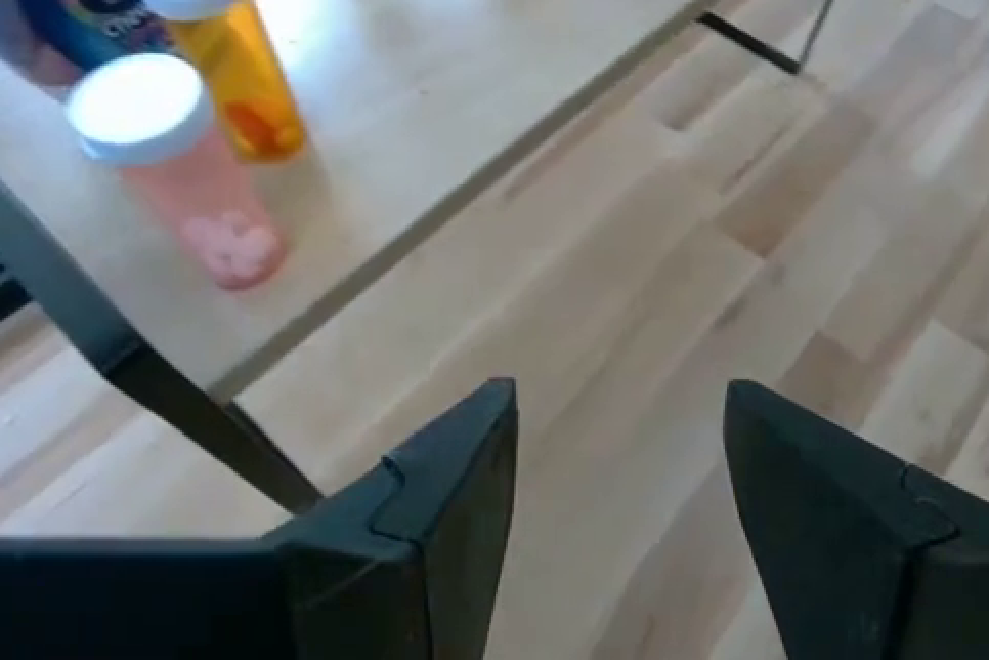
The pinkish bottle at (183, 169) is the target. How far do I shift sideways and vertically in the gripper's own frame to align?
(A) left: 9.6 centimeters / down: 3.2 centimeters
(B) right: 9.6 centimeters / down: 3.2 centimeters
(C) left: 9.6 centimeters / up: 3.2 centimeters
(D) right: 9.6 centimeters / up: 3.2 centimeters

(C)

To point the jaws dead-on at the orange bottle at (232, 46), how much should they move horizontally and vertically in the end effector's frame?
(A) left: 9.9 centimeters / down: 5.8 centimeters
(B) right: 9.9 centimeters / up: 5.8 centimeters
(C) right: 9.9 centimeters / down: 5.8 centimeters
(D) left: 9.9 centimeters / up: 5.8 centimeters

(D)

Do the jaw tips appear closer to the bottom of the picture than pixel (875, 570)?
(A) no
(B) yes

(A)

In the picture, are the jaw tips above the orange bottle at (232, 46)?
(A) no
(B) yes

(A)

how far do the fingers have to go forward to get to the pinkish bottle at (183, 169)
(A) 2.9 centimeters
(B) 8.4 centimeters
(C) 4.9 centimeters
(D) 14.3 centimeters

(C)

